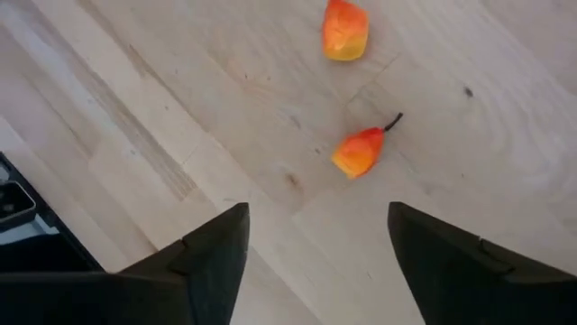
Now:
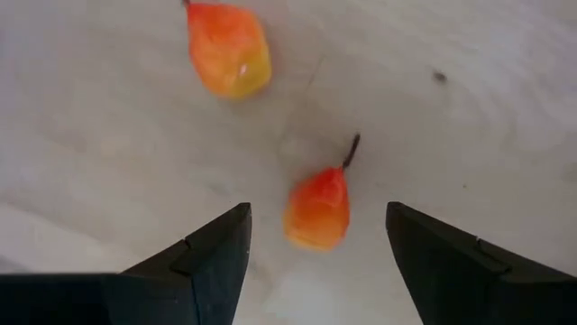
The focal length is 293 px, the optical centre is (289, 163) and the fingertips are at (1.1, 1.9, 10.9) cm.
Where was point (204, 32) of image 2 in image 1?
[336, 15]
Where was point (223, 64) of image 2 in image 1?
[338, 37]
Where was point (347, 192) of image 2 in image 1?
[381, 147]
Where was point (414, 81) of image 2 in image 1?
[450, 90]
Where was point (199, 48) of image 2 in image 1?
[330, 22]
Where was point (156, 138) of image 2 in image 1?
[271, 73]
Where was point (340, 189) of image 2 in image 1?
[377, 140]
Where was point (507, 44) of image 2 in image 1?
[520, 85]
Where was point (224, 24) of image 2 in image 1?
[349, 15]
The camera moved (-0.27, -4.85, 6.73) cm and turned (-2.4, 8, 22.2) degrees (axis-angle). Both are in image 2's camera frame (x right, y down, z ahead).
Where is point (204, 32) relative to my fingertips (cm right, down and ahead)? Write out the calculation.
In image 1: (336, 15)
Lens distortion: small
With the camera's turn undone = (336, 15) rotated by (2.4, -8, -22.2) degrees = (233, 0)
Shift in y = 0 - 32 = -32 px
Pixels from centre = 0 - 163 = -163 px
Depth = (focal length · move down - pixels from centre · move ahead) / shift = (293 · (-4.85) - (-163) · 6.73) / (-32) = (-1421.05 - (-1096.99)) / (-32) = -324.06 / (-32) = 10.1 cm
Right of the camera = (x - centre x) · depth / focal length = (204 - 289) · 10.1 / 293 = -2.9 cm
Down from the camera = (y - centre y) · depth / focal length = (32 - 163) · 10.1 / 293 = -4.5 cm
From the fingertips = (right, down, depth) - fingertips = (-2.9, -4.5, 10.1) - (1.1, 1.9, 10.9) = (-4.0, -6.4, -0.8) cm
Between the fingers? no
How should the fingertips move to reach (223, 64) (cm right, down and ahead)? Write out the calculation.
In image 1: (338, 37)
Lens distortion: small
With the camera's turn undone = (338, 37) rotated by (2.4, -8, -22.2) degrees = (244, 21)
Shift in y = 21 - 64 = -43 px
Pixels from centre = 21 - 163 = -142 px
Depth = (focal length · move down - pixels from centre · move ahead) / shift = (293 · (-4.85) - (-142) · 6.73) / (-43) = (-1421.05 - (-955.66)) / (-43) = -465.39 / (-43) = 10.8 cm
Right of the camera = (x - centre x) · depth / focal length = (223 - 289) · 10.8 / 293 = -2.4 cm
Down from the camera = (y - centre y) · depth / focal length = (64 - 163) · 10.8 / 293 = -3.6 cm
From the fingertips = (right, down, depth) - fingertips = (-2.4, -3.6, 10.8) - (1.1, 1.9, 10.9) = (-3.5, -5.5, -0.1) cm
Between the fingers? no
